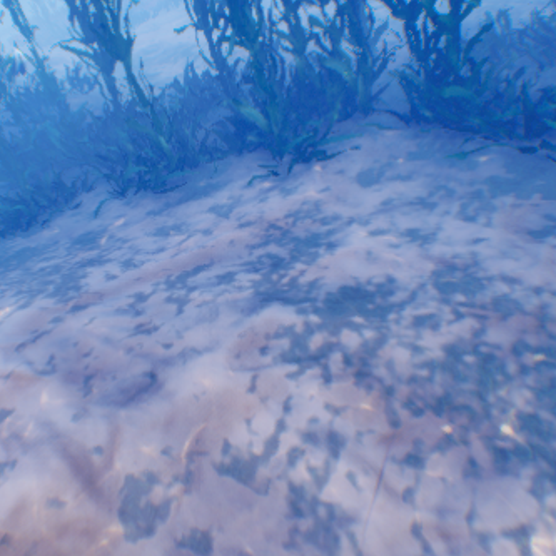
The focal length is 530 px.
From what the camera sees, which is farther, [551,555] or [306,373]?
[306,373]

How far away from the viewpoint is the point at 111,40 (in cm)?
790

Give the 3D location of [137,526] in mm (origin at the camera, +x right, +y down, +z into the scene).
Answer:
(-1057, 1812, 3948)

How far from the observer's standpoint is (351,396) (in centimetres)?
467

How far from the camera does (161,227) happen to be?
791 cm

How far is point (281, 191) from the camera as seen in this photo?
8022mm

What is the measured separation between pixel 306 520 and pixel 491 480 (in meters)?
1.37

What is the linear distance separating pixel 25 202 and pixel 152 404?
6384 millimetres

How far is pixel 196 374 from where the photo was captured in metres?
4.69

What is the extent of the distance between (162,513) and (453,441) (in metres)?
2.26

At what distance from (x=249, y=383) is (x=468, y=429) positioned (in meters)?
1.72

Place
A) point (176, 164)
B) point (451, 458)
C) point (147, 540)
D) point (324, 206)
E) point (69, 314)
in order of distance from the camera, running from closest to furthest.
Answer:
point (147, 540), point (451, 458), point (69, 314), point (324, 206), point (176, 164)

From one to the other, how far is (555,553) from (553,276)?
2.50 m

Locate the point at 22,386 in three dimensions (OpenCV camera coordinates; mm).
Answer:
(-2268, 953, 4495)

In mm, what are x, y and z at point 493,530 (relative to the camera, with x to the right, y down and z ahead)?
(1421, 1705, 4091)

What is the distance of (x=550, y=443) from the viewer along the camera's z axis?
440 centimetres

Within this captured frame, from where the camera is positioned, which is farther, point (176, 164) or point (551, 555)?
point (176, 164)

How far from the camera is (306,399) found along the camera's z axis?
4.61 meters

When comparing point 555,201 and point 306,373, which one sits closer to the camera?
point 306,373

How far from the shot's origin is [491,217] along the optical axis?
6424 millimetres

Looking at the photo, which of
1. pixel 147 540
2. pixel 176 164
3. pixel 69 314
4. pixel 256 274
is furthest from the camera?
pixel 176 164

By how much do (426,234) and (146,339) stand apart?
11.2 feet

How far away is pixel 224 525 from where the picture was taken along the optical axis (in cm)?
400
